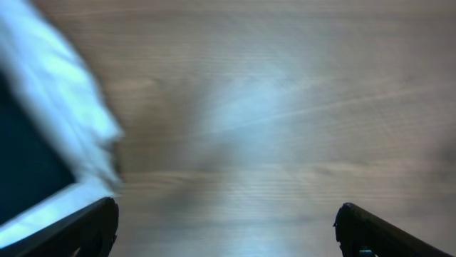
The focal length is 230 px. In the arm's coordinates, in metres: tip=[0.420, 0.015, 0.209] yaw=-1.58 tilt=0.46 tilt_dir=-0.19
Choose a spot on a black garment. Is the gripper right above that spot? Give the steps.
Black garment: at (35, 173)
Spot straight below the gripper: (213, 154)
Offset right in the picture: about -0.161 m
Offset up in the picture: about -0.008 m
Picture right, in the arm's axes = (cos(yaw), sin(yaw)) = (cos(-1.58), sin(-1.58)) = (-0.009, -1.000)
Picture up, in the arm's axes = (-sin(yaw), cos(yaw)) = (1.000, -0.009)
Move = offset right * picture right + offset up * picture up = -0.161 * (-0.009, -1.000) + (-0.008) * (1.000, -0.009) = (-0.007, 0.161) m
Target = tip + move = (0.420, 0.015) + (-0.007, 0.161) = (0.413, 0.176) m
Distance to move = sqrt((-0.007)^2 + 0.161^2) = 0.161 m
Lined up (within 0.02 m)? 0.161 >= 0.02, so no
